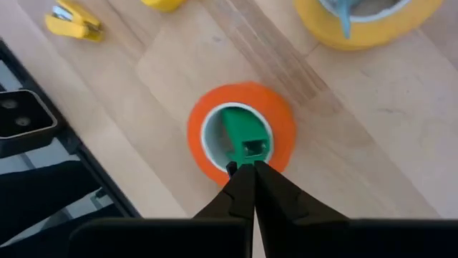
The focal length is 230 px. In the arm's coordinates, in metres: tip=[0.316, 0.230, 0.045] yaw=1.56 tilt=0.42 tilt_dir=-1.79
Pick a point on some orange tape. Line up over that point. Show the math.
Orange tape: pixel (242, 132)
Going straight down, the gripper lands at: (273, 144)
Error right in the image ~ -0.006 m
Error up in the image ~ 0.016 m
Image right, in the arm's axes = (cos(yaw), sin(yaw)) = (cos(1.56), sin(1.56)) = (0.011, 1.000)
Image up, in the arm's axes = (-sin(yaw), cos(yaw)) = (-1.000, 0.011)
Move = error right * image right + error up * image up = -0.006 * (0.011, 1.000) + 0.016 * (-1.000, 0.011) = (-0.016, -0.006) m
Target = tip + move = (0.316, 0.230) + (-0.016, -0.006) = (0.300, 0.224) m
Length of the move = sqrt((-0.016)**2 + (-0.006)**2) = 0.017 m
Lined up already (within 0.02 m)? 0.017 < 0.02, so yes
